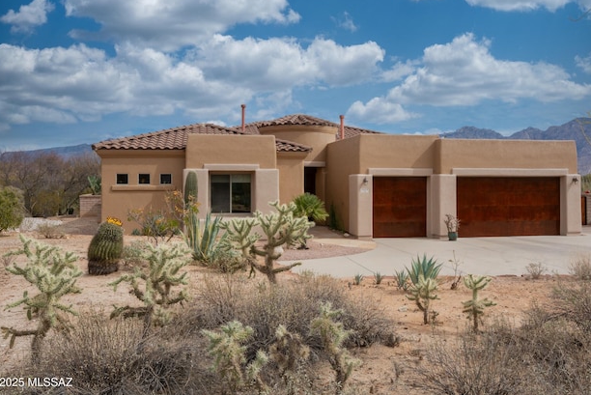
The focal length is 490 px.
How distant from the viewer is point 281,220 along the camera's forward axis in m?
7.87

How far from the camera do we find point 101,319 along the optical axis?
5.56 m

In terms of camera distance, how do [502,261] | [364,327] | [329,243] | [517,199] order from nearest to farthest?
[364,327], [502,261], [329,243], [517,199]

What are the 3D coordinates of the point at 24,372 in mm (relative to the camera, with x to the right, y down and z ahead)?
(-2597, 1676, 4732)

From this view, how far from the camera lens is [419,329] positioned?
701 cm

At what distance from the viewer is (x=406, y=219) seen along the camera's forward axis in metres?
20.9

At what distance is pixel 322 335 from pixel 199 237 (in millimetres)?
8719

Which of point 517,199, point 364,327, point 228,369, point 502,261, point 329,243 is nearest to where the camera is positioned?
point 228,369

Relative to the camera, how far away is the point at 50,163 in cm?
4026

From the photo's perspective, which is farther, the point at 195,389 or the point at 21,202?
the point at 21,202

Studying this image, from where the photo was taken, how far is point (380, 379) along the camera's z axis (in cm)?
522

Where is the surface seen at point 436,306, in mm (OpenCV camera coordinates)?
(2413, 1874, 8427)

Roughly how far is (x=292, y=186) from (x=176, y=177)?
4.98 meters

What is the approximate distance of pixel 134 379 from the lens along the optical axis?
15.5 feet

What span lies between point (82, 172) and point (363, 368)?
36364mm

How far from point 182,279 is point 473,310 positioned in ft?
12.9

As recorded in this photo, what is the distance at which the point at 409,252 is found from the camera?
1618cm

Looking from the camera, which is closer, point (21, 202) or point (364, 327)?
point (364, 327)

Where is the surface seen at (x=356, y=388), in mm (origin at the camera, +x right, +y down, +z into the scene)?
(570, 1777, 4570)

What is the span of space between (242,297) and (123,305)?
7.95 feet

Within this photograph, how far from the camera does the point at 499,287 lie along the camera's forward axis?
1014 centimetres

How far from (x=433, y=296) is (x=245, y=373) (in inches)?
144
